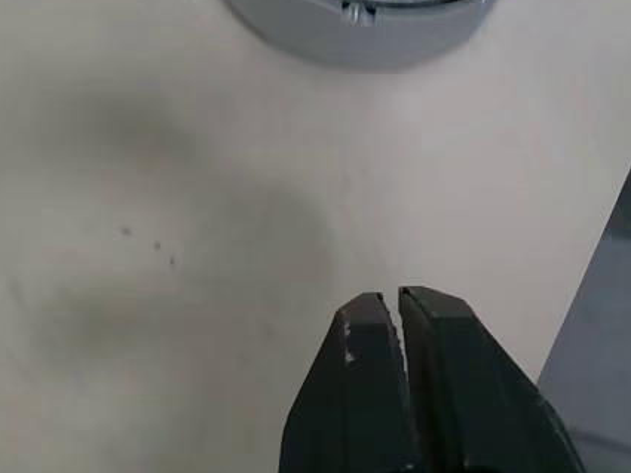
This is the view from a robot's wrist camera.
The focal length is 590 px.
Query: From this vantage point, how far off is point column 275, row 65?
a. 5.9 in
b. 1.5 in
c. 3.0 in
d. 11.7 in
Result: a.
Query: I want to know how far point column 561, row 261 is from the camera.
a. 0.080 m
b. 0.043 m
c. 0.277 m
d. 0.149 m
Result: d.
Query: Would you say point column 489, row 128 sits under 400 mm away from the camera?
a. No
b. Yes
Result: b.
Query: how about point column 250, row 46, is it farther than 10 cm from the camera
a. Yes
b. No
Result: a.
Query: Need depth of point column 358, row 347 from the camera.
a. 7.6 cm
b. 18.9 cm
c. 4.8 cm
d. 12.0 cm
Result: a.
